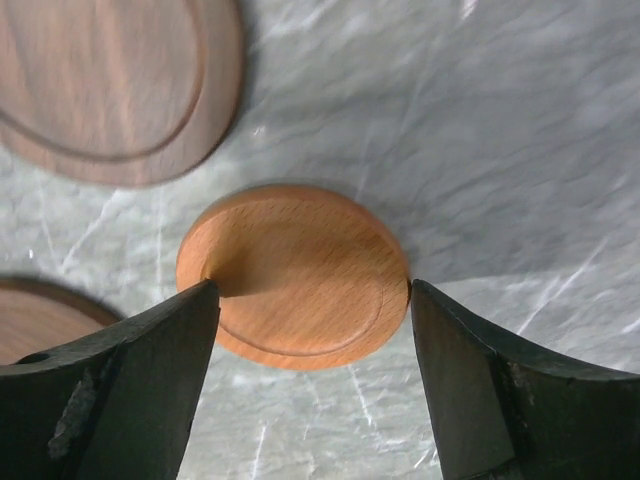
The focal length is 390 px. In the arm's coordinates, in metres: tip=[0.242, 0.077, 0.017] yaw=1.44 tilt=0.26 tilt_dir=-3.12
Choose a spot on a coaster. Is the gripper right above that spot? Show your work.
Coaster: pixel (43, 315)
Spot straight below the gripper: (313, 286)
Offset right in the picture: about -0.115 m
Offset up in the picture: about -0.020 m
Picture right, in the arm's axes = (cos(yaw), sin(yaw)) = (cos(1.44), sin(1.44)) = (0.130, 0.991)
Picture up, in the arm's axes = (-sin(yaw), cos(yaw)) = (-0.991, 0.130)
Move = offset right * picture right + offset up * picture up = -0.115 * (0.130, 0.991) + (-0.020) * (-0.991, 0.130) = (0.005, -0.117) m
Goal = tip + move = (0.242, 0.077) + (0.005, -0.117) = (0.247, -0.040) m
Distance to move = sqrt(0.005^2 + (-0.117)^2) = 0.117 m
Lined up (within 0.02 m)? 0.117 >= 0.02, so no
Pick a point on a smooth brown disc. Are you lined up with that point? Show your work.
Smooth brown disc: pixel (310, 274)
Spot straight below the gripper: (313, 286)
Offset right in the picture: about -0.001 m
Offset up in the picture: about 0.006 m
Picture right, in the arm's axes = (cos(yaw), sin(yaw)) = (cos(1.44), sin(1.44)) = (0.130, 0.991)
Picture up, in the arm's axes = (-sin(yaw), cos(yaw)) = (-0.991, 0.130)
Move = offset right * picture right + offset up * picture up = -0.001 * (0.130, 0.991) + 0.006 * (-0.991, 0.130) = (-0.006, 0.000) m
Goal = tip + move = (0.242, 0.077) + (-0.006, 0.000) = (0.236, 0.077) m
Distance to move = sqrt((-0.006)^2 + 0.000^2) = 0.006 m
Lined up (within 0.02 m)? 0.006 < 0.02, so yes
